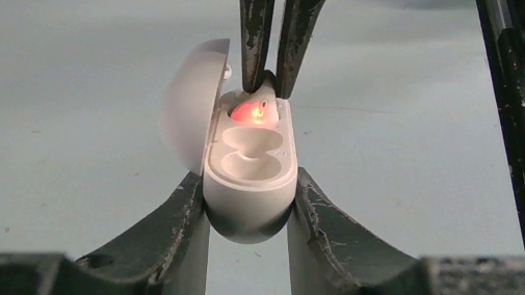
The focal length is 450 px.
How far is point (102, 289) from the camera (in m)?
0.043
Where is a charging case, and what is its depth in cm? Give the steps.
Pixel: (237, 151)
Endpoints: (188, 56), (284, 224)
Apparent size = sqrt((284 - 188)**2 + (224 - 56)**2) = 193 px
Real size ~ 5.5 cm
Distance from the camera = focal length * real size / apparent size = 450 * 5.5 / 193 = 12.8 cm
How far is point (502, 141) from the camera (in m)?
0.417
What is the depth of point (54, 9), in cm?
56.2
